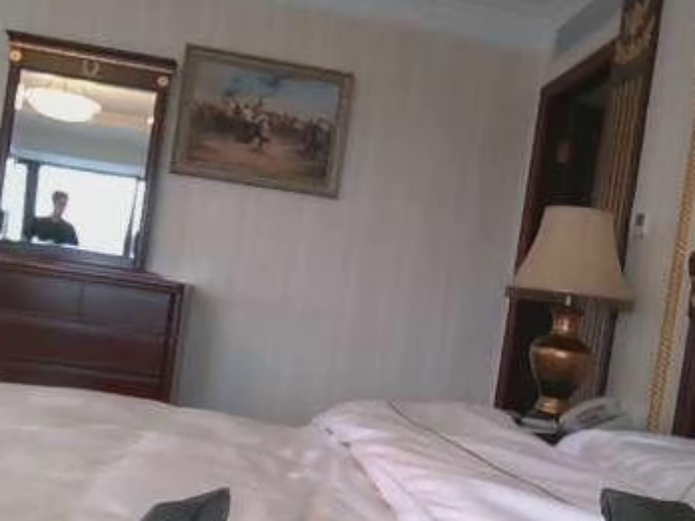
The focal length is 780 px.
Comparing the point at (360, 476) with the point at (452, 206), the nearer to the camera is the point at (360, 476).
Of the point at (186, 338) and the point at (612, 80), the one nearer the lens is the point at (612, 80).
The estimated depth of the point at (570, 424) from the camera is 2.28 metres.
